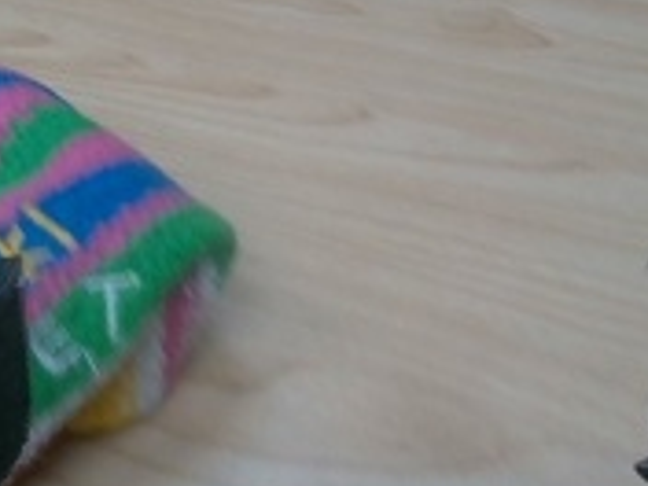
<question>depth of the surface at (226, 119)</question>
<answer>approximately 25.1 centimetres</answer>
<question>How far does the camera sit from the surface at (601, 196)?</question>
<answer>approximately 23.2 centimetres</answer>
<question>how far away is the surface at (119, 79) from the surface at (226, 119)</question>
<answer>approximately 4.3 centimetres</answer>
<question>Which of the surface at (31, 9) or the surface at (590, 141) is the shorter distance from the camera?</question>
<answer>the surface at (590, 141)</answer>
<question>Kindly provide the distance between the surface at (590, 141) and the surface at (495, 49).</question>
<answer>approximately 5.4 centimetres</answer>
<question>What's the 3D distance the surface at (601, 196) to the surface at (31, 9)?</question>
<answer>approximately 21.1 centimetres</answer>
<question>How far is the surface at (119, 79) from where the picture was taken?</question>
<answer>approximately 26.5 centimetres</answer>
<question>Which is the more faraway one, the surface at (495, 49) or the surface at (12, 152)?</question>
<answer>the surface at (495, 49)</answer>
